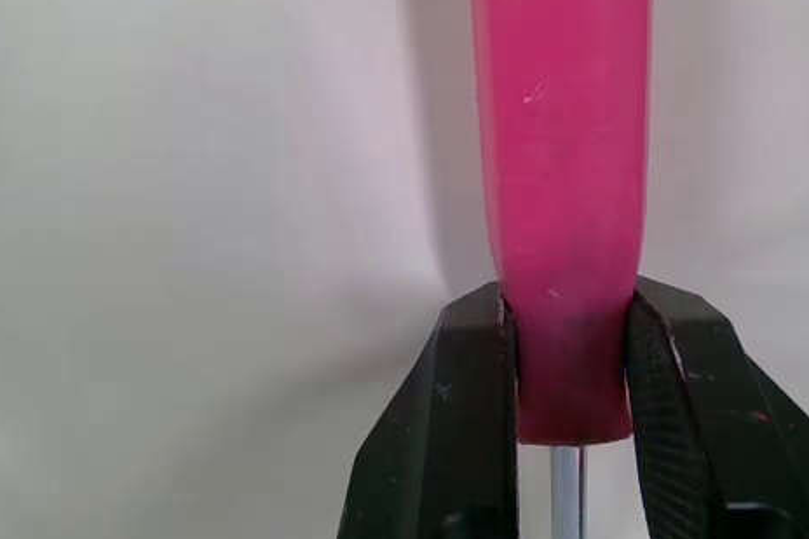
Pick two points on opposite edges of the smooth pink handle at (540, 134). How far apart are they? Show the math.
True span ≈ 1.9 cm
Edge pixels: (482, 134), (645, 134)
Apparent span = 645 − 482 = 163 px
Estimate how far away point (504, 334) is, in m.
0.078
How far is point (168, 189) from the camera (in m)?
0.095
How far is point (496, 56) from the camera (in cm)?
7.6
